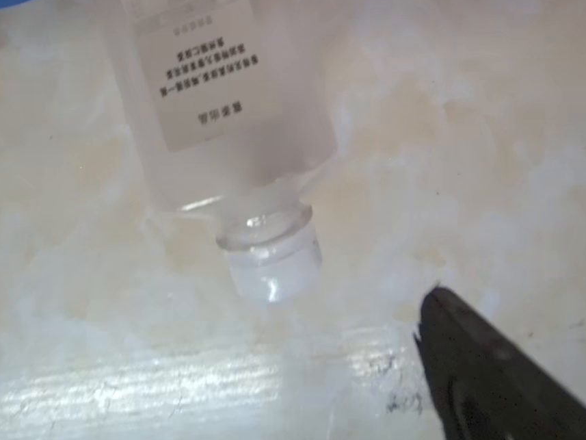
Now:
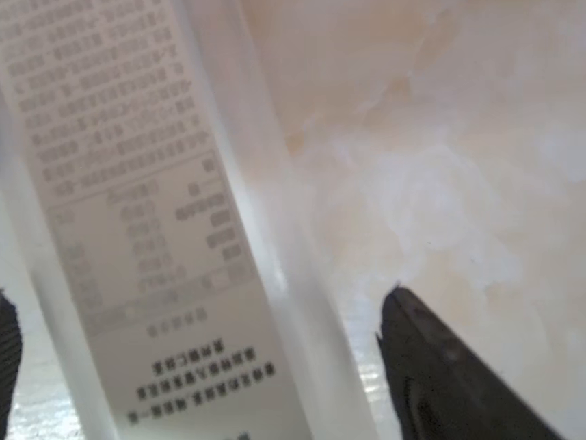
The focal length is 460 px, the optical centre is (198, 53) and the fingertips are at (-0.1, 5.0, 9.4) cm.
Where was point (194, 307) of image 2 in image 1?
[204, 16]
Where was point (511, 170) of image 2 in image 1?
[466, 9]
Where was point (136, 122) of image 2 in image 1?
out of view
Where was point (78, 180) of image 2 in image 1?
out of view
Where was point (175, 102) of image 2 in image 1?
out of view
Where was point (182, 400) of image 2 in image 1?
[196, 78]
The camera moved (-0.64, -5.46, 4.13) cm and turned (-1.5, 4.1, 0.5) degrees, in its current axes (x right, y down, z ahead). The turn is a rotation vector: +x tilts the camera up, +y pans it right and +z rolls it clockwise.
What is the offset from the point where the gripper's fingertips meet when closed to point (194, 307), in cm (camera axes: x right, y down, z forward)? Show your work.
In image 1: (204, 16)
Lens distortion: small
Without the rotation = (204, 16) rotated by (1.5, -4.1, -0.5) degrees = (171, 4)
Parallax in y = 4 − 307 = -303 px
Pixels from centre = 4 − 53 = -49 px
Depth = (focal length × move down − pixels from centre × move ahead) / parallax = (460 × (-5.46) − (-49) × 4.13) / (-303) = (-2511.6 − (-202.37)) / (-303) = -2309.23 / (-303) = 7.6 cm
Right of the camera ≈ -0.1 cm
Down from the camera ≈ 3.9 cm
Offset = (right, down, depth) − fingertips = (-0.1, 3.9, 7.6) − (-0.1, 5.0, 9.4) = (0.0, -1.1, -1.8) cm
Between the fingers? maybe
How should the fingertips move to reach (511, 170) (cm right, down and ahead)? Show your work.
In image 1: (466, 9)
Lens distortion: small
Without the rotation = (466, 9) rotated by (1.5, -4.1, -0.5) degrees = (424, -3)
Parallax in y = -3 − 170 = -173 px
Pixels from centre = -3 − 53 = -56 px
Depth = (focal length × move down − pixels from centre × move ahead) / parallax = (460 × (-5.46) − (-56) × 4.13) / (-173) = (-2511.6 − (-231.28)) / (-173) = -2280.32 / (-173) = 13.2 cm
Right of the camera ≈ 9.0 cm
Down from the camera ≈ 3.1 cm
Offset = (right, down, depth) − fingertips = (9.0, 3.1, 13.2) − (-0.1, 5.0, 9.4) = (9.1, -1.9, 3.8) cm
Between the fingers? no
